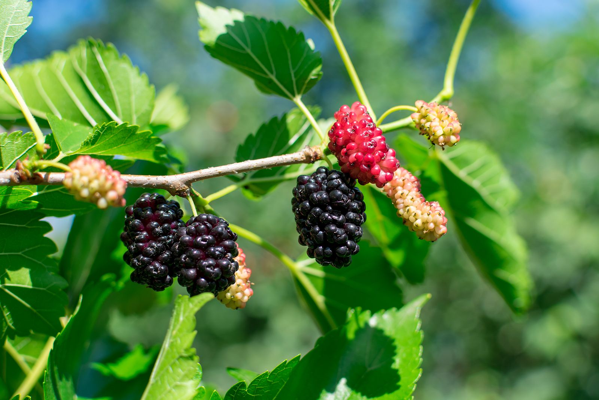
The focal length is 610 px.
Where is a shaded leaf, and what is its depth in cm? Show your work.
Pixel: (260, 50)
Endpoints: (198, 13), (317, 80)
Size in pixels = √((317 − 198)² + (80 − 13)²) = 137 px
Real size ≈ 3.7 cm
Depth = focal length × real size ÷ size in pixels = 610 × 3.7 ÷ 137 = 16.5 cm
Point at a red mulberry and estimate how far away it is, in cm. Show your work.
Pixel: (362, 147)
Endpoints: (339, 108), (384, 184)
Size in pixels = √((384 − 339)² + (184 − 108)²) = 88 px
Real size ≈ 2.0 cm
Depth = focal length × real size ÷ size in pixels = 610 × 2.0 ÷ 88 = 13.9 cm
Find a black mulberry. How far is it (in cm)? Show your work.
Pixel: (328, 216)
Endpoints: (321, 167), (338, 267)
Size in pixels = √((338 − 321)² + (267 − 167)²) = 101 px
Real size ≈ 2.3 cm
Depth = focal length × real size ÷ size in pixels = 610 × 2.3 ÷ 101 = 13.9 cm
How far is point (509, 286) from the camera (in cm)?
20.5
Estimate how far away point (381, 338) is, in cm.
15.1
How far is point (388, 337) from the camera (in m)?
0.151
